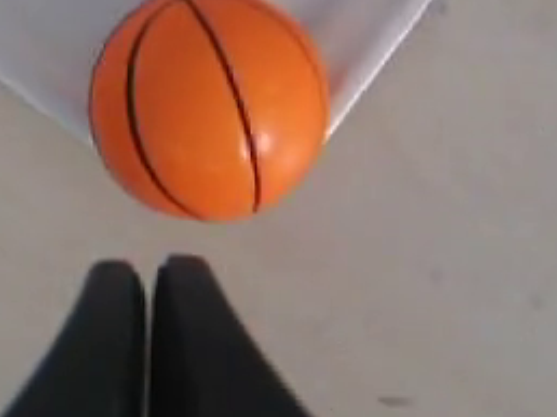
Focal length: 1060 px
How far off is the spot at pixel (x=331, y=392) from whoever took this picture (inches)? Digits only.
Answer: 11.9
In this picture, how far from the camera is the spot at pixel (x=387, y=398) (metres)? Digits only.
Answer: 0.303
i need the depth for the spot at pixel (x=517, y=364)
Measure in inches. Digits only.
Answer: 11.8
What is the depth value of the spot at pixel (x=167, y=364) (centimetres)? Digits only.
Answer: 9.7
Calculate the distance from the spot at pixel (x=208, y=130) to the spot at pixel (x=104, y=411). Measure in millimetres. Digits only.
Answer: 155
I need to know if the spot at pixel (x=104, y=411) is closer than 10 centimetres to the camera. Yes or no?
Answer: yes
